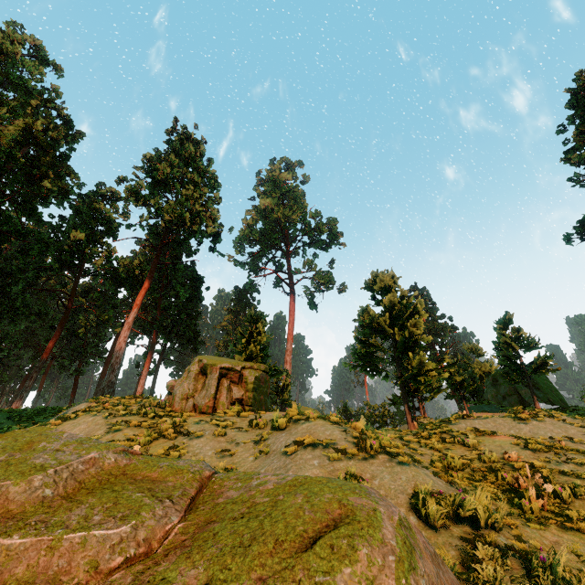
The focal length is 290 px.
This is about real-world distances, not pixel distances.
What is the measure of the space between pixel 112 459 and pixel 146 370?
33.6m

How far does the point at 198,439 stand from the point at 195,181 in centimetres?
2644

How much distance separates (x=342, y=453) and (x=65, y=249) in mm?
34751

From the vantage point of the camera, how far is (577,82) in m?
21.2

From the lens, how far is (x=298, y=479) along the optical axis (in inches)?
101

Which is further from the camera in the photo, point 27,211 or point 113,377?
point 27,211

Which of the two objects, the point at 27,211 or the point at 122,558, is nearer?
the point at 122,558

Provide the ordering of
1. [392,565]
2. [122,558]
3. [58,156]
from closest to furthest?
1. [392,565]
2. [122,558]
3. [58,156]

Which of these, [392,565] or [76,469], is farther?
[76,469]

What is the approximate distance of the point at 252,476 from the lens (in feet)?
9.22

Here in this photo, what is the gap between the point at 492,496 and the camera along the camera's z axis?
653cm

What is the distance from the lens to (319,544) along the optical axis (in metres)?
1.82

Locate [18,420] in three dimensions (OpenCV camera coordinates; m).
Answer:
(-13.27, 6.23, 14.18)

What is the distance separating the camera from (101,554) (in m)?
1.95

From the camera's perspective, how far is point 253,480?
273 cm

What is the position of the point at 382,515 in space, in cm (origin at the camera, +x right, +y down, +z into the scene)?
(65, 160, 210)

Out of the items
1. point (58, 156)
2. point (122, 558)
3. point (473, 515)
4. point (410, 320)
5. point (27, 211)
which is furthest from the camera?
point (58, 156)

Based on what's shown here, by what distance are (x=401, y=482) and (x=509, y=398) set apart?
25.2 metres

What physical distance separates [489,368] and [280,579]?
45989 millimetres

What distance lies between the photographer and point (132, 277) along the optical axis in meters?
33.8

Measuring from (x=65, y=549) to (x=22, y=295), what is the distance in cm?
3748

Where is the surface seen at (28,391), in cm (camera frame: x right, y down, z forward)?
(-2355, 886, 2612)

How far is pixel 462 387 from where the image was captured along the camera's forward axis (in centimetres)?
1972
